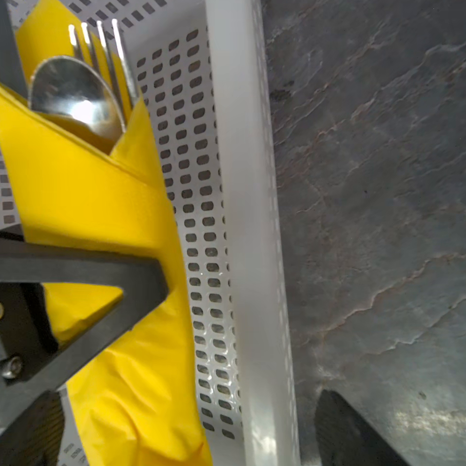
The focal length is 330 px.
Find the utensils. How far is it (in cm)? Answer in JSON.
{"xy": [84, 87], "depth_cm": 11.4}
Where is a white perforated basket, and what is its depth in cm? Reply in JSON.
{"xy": [246, 169], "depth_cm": 9.2}
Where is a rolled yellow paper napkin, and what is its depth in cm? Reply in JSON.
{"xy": [120, 195], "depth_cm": 11.4}
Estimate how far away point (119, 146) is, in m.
0.109
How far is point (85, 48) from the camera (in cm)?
11.9
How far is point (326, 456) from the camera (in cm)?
8.4
